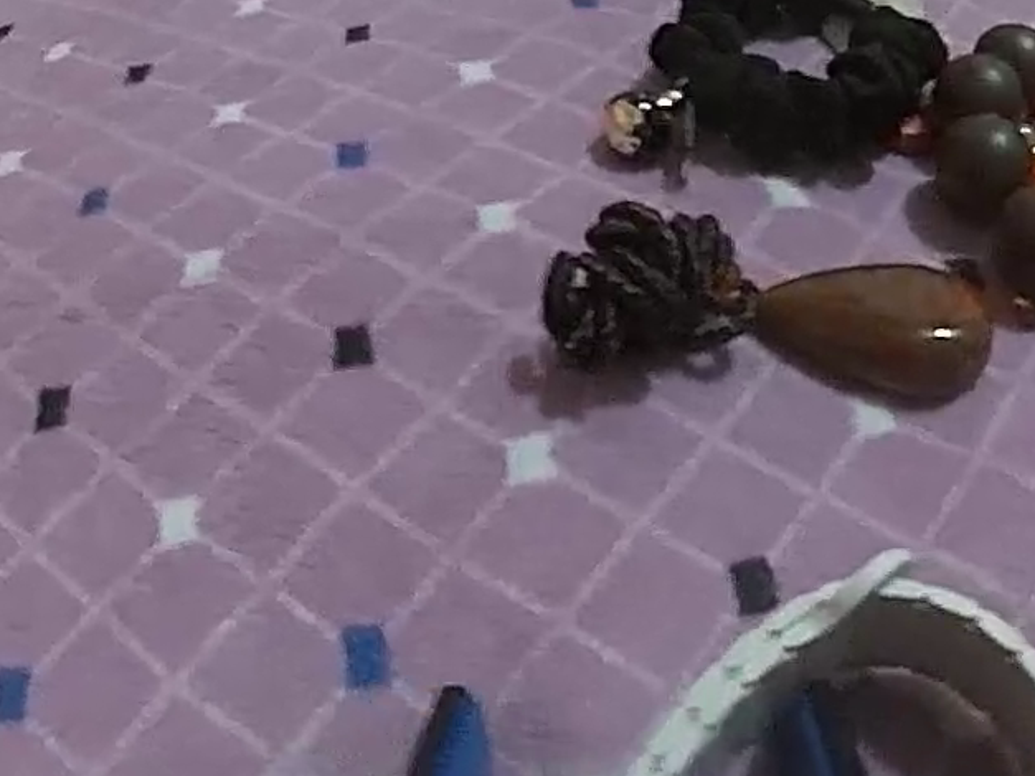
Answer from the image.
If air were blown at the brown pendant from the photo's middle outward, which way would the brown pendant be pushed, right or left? right
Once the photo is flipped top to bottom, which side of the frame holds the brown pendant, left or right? right
